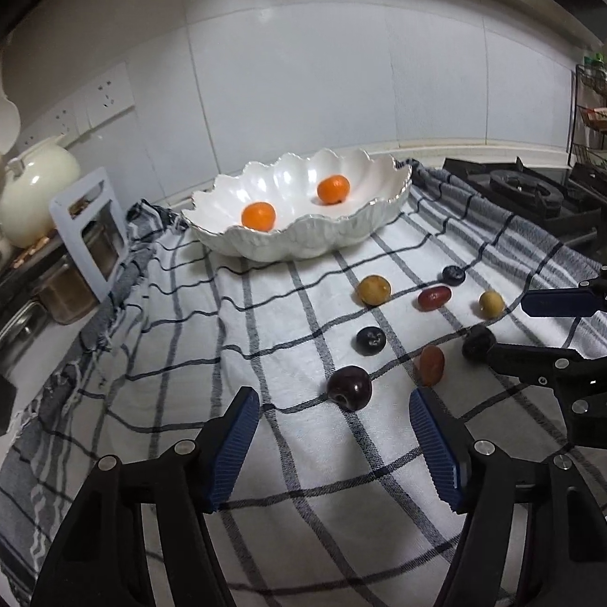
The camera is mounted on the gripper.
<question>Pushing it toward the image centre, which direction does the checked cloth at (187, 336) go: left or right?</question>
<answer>Right.</answer>
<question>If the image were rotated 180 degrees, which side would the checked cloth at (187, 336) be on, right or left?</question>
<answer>Right.</answer>
